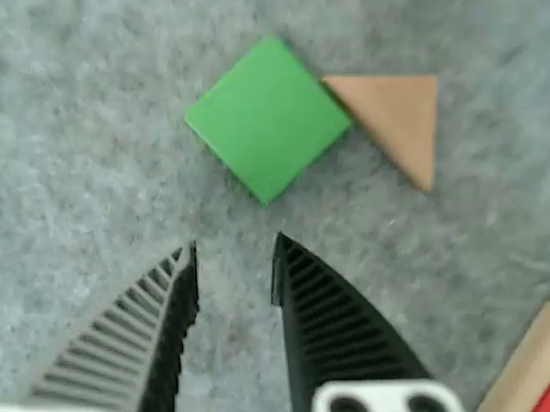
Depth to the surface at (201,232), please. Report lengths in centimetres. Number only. 14.6
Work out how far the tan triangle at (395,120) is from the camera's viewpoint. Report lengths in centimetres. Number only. 14.2
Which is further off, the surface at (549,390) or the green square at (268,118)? surface at (549,390)
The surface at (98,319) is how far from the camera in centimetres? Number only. 9.5
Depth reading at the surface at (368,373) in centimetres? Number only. 8.6
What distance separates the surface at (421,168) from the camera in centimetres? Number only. 14.5
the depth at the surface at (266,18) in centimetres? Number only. 14.1
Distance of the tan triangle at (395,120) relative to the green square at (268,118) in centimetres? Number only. 3.8
